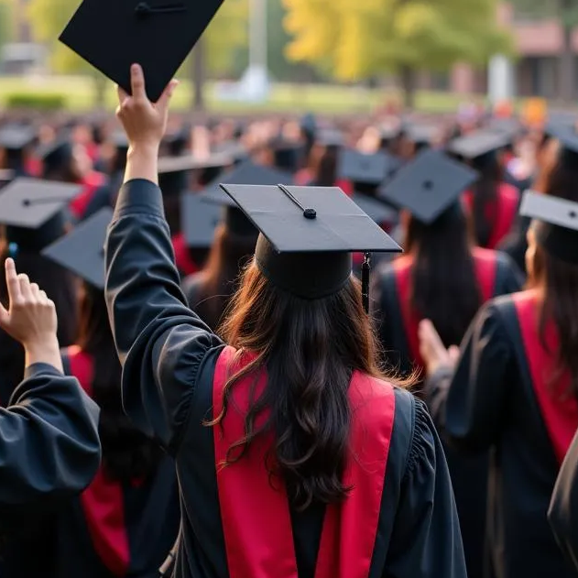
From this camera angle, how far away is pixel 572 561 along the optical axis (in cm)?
283

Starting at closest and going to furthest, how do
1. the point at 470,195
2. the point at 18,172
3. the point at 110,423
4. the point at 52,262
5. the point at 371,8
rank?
1. the point at 110,423
2. the point at 52,262
3. the point at 470,195
4. the point at 18,172
5. the point at 371,8

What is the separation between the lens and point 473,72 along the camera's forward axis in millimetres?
56243

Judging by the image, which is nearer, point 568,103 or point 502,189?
point 502,189

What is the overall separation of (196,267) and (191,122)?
18.8m

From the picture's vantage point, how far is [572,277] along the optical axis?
363cm

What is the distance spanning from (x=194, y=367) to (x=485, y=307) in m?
1.77

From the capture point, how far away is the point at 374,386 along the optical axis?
216 cm

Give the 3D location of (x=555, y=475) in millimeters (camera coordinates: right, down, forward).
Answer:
(916, 641, 3660)

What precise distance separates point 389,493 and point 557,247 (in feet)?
5.73

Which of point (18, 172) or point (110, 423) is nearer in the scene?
point (110, 423)

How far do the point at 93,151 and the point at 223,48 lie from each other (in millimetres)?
50940

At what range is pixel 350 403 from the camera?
2115 mm

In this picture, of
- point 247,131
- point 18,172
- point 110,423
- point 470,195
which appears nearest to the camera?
point 110,423

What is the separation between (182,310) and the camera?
2.39 metres

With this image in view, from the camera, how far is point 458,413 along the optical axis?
12.4 ft

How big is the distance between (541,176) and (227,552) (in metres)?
5.14

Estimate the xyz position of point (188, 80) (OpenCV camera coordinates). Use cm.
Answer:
(-513, -1064, 5401)

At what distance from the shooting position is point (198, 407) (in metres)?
2.15

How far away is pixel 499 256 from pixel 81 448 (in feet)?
9.33

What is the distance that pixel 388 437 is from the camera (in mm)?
2133

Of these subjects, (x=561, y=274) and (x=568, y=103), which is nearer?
(x=561, y=274)

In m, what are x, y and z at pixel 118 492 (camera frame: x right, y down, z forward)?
(-0.54, 0.65, 3.42)
